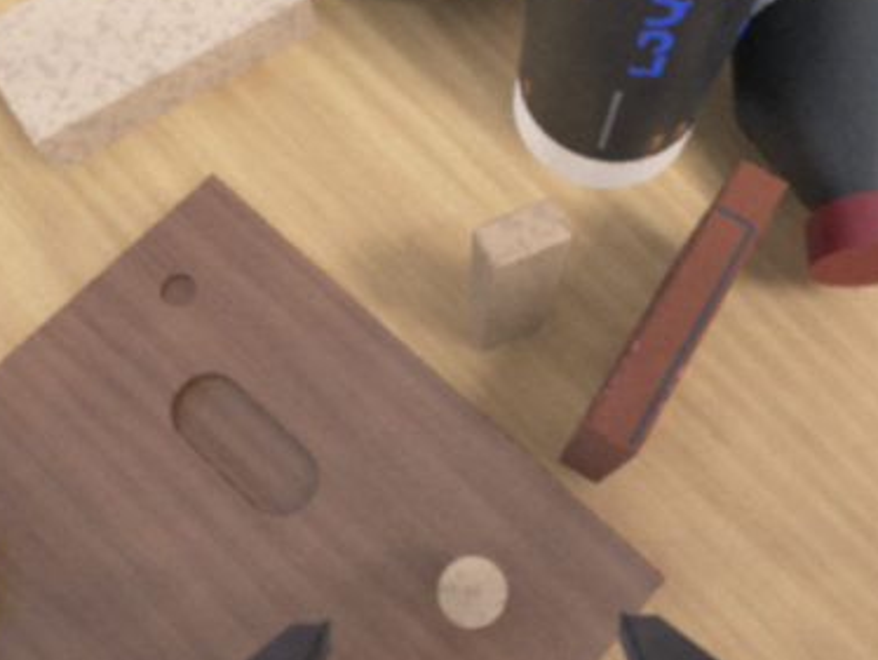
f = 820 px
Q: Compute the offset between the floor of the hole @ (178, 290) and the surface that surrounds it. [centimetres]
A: 0.3
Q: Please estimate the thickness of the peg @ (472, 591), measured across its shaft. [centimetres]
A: 1.5
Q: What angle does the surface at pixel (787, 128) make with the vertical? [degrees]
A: 13
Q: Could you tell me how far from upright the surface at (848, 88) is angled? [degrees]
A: 49
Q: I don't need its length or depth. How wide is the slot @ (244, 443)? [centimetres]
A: 1.9
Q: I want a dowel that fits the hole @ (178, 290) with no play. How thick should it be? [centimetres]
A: 0.9
